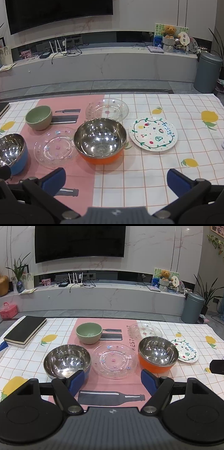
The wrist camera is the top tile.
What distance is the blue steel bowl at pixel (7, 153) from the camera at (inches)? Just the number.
14.8

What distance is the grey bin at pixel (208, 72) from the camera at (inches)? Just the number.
49.4

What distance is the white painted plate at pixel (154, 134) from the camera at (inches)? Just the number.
18.3

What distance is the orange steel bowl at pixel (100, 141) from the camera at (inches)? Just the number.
16.1

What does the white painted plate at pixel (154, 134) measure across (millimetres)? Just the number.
148

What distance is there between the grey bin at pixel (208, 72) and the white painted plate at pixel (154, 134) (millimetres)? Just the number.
1256

